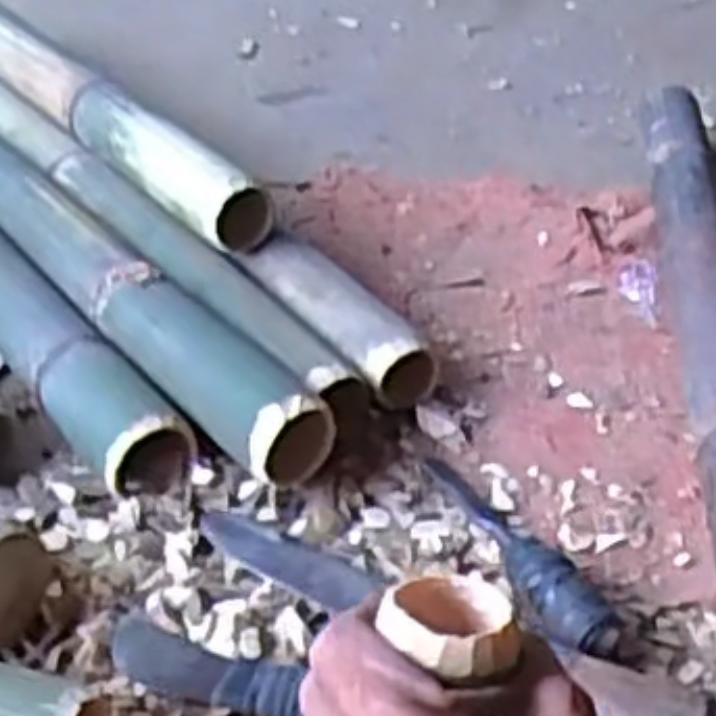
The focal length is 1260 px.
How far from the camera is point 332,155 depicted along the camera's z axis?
3.900 ft

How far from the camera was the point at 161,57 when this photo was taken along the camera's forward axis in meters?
1.466

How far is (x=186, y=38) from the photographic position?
146.5 centimetres

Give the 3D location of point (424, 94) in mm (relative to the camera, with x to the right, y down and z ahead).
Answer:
(67, -266, 1258)

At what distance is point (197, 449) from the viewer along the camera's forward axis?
2.577 feet

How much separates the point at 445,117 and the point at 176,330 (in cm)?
48.5

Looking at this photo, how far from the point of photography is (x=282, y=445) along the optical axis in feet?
2.485

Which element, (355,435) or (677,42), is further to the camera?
(677,42)

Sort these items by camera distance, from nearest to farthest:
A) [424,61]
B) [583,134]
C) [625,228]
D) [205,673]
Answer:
1. [205,673]
2. [625,228]
3. [583,134]
4. [424,61]

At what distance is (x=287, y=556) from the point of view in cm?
73.9

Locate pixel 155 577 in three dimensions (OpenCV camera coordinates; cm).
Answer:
(-11.6, 12.5, 74.6)

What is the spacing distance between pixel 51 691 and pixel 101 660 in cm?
5.0

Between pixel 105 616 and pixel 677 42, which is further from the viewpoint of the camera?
pixel 677 42

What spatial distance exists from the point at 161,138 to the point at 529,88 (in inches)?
17.56

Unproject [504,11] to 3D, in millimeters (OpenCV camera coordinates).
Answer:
(168, -399, 1423)

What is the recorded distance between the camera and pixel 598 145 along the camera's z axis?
1159 millimetres

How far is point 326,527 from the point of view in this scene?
0.765m

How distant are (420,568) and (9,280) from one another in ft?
1.241

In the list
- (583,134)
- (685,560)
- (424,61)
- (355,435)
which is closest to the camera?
(685,560)

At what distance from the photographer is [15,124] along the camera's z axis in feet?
3.738

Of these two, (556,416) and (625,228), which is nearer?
(556,416)

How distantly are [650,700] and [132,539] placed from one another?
32.0 cm

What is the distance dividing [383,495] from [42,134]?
516mm
